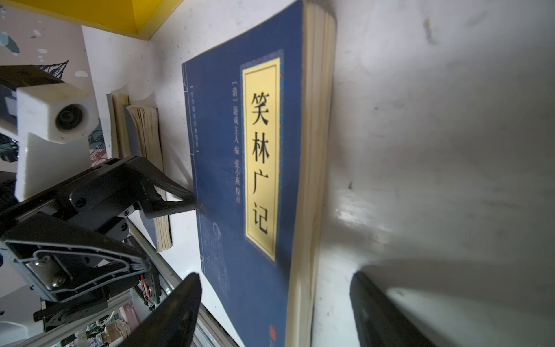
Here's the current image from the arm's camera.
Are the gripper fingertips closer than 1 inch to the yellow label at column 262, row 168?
no
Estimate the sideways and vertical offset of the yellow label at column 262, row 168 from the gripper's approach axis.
0.2 inches left; 1.7 inches up
